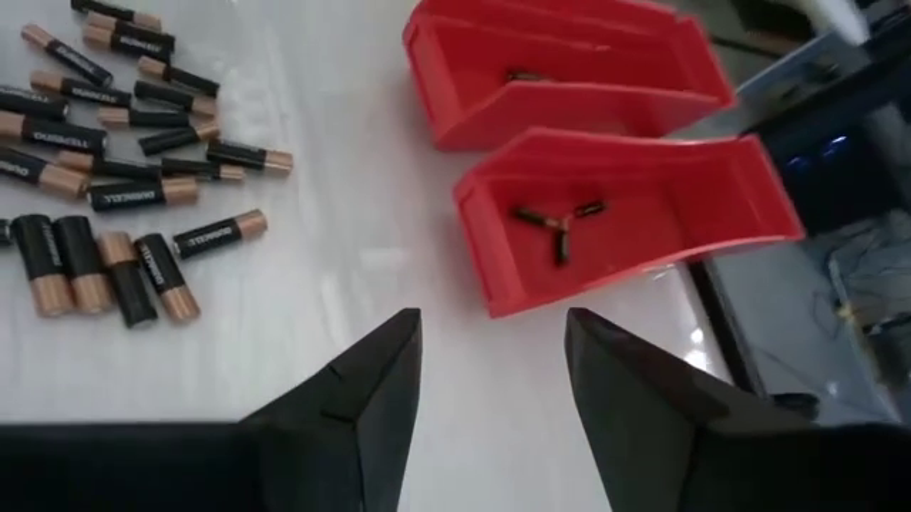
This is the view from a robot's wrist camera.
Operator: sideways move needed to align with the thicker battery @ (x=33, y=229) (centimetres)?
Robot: Left: 20.8 centimetres.
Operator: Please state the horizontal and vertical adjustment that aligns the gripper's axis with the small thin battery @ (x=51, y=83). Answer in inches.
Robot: Left: 8.9 inches and up: 2.2 inches.
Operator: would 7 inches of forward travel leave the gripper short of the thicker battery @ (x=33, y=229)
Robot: No.
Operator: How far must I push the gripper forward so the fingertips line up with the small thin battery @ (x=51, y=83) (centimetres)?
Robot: 16.4 centimetres.
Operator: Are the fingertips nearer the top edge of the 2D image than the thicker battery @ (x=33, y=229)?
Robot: No.
